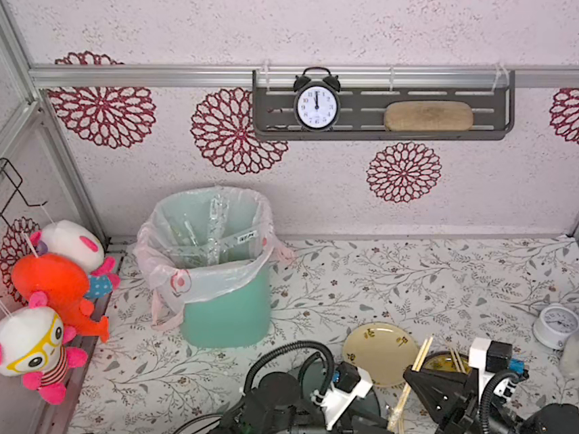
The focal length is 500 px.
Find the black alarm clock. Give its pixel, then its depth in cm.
(316, 106), 91.5 cm
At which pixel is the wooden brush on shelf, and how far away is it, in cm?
(398, 116), 92.5 cm
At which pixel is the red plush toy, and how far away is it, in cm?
(63, 282), 92.4 cm
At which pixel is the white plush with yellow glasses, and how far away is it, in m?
(32, 344), 0.811 m
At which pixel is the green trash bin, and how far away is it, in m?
(209, 248), 0.923 m
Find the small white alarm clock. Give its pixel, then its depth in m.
(557, 322), 1.034 m
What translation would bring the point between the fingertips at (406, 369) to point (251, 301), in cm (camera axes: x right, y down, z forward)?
-23.3, -8.8, 15.0
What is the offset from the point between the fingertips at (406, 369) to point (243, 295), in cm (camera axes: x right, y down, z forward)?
-24.6, -9.9, 14.9
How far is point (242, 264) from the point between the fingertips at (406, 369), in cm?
32.4
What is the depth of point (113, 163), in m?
1.115
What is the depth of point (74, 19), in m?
0.881
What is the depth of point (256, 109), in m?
0.914
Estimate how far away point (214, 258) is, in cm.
92.1
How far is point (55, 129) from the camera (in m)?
1.019
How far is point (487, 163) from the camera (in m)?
1.133
